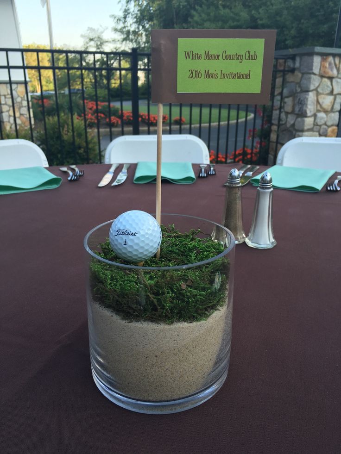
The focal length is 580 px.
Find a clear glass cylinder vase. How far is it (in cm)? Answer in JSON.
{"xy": [168, 342], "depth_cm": 44.4}
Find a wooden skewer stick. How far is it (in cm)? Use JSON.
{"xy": [159, 167], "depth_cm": 51.5}
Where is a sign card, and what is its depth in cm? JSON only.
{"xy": [211, 65], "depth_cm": 56.5}
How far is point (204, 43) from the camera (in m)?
0.560
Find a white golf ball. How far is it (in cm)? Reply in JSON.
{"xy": [135, 235], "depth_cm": 46.2}
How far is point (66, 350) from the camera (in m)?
0.516
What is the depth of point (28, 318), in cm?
56.2
